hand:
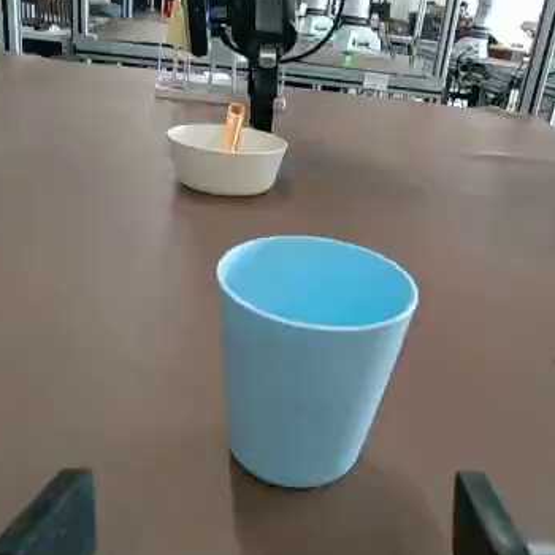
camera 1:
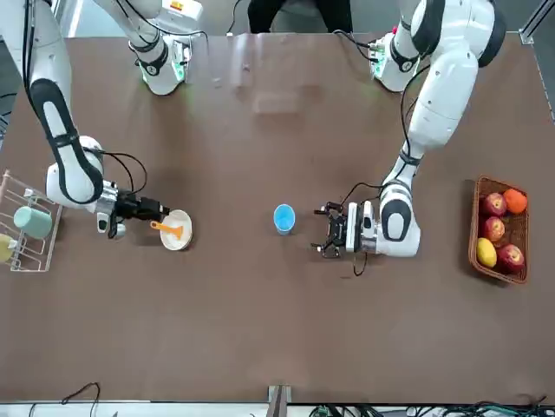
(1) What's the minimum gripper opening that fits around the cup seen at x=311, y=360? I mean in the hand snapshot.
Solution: 65mm
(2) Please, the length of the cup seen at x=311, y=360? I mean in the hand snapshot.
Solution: 102mm
